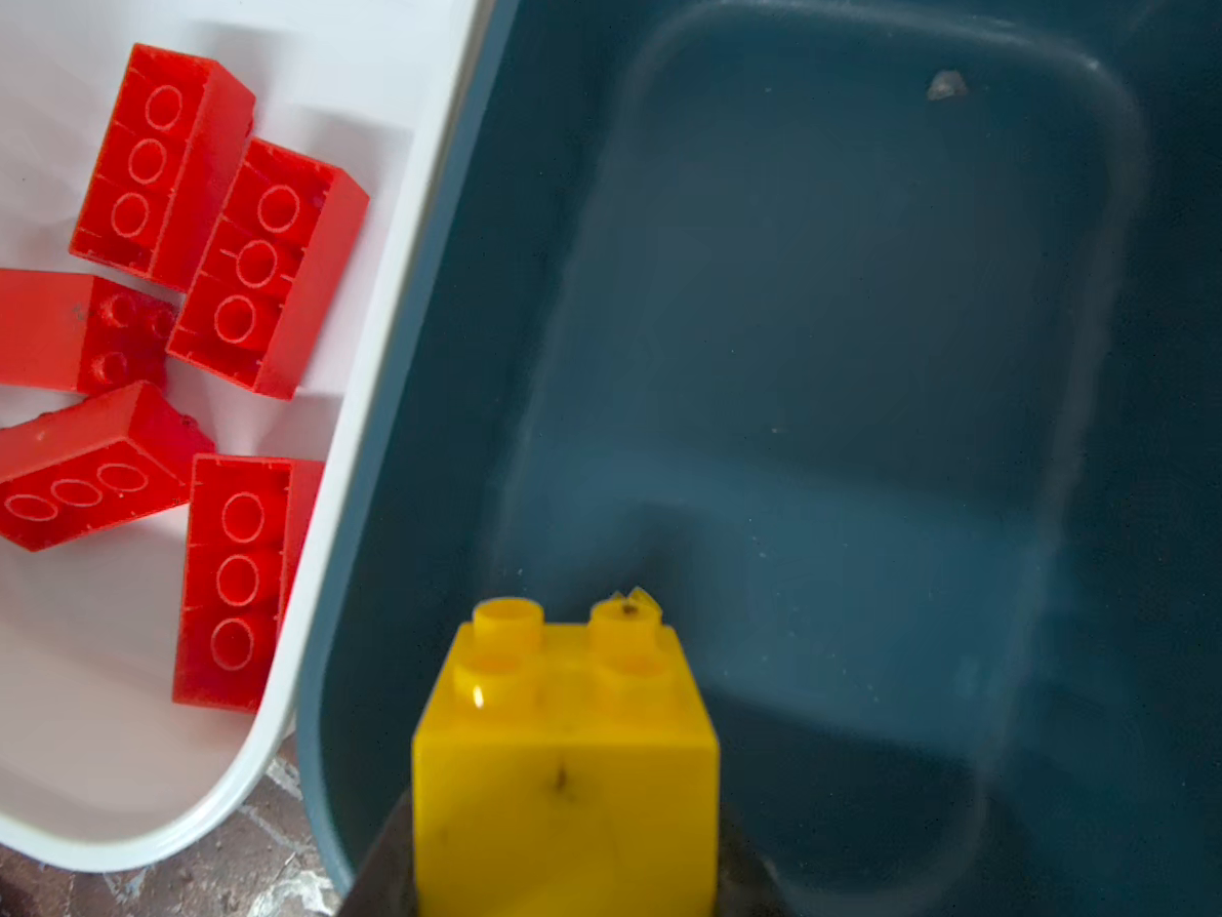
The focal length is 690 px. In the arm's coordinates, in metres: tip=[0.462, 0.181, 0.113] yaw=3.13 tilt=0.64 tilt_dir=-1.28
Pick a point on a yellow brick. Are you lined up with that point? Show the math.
Yellow brick: pixel (566, 825)
Spot straight below the gripper: (546, 816)
Offset right in the image ~ 0.007 m
Offset up in the image ~ 0.007 m
Image right, in the arm's axes = (cos(yaw), sin(yaw)) = (cos(3.13), sin(3.13)) = (-1.000, 0.012)
Image up, in the arm's axes = (-sin(yaw), cos(yaw)) = (-0.012, -1.000)
Move = offset right * image right + offset up * image up = 0.007 * (-1.000, 0.012) + 0.007 * (-0.012, -1.000) = (-0.007, -0.007) m
Target = tip + move = (0.462, 0.181) + (-0.007, -0.007) = (0.455, 0.174) m
Distance to move = sqrt((-0.007)**2 + (-0.007)**2) = 0.010 m
Lined up (within 0.02 m)? 0.010 < 0.02, so yes
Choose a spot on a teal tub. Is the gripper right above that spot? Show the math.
Teal tub: pixel (873, 335)
Spot straight below the gripper: (546, 816)
Offset right in the image ~ 0.068 m
Offset up in the image ~ 0.083 m
Image right, in the arm's axes = (cos(yaw), sin(yaw)) = (cos(3.13), sin(3.13)) = (-1.000, 0.012)
Image up, in the arm's axes = (-sin(yaw), cos(yaw)) = (-0.012, -1.000)
Move = offset right * image right + offset up * image up = 0.068 * (-1.000, 0.012) + 0.083 * (-0.012, -1.000) = (-0.069, -0.082) m
Target = tip + move = (0.462, 0.181) + (-0.069, -0.082) = (0.393, 0.099) m
Distance to move = sqrt((-0.069)**2 + (-0.082)**2) = 0.107 m
Lined up (within 0.02 m)? 0.107 >= 0.02, so no
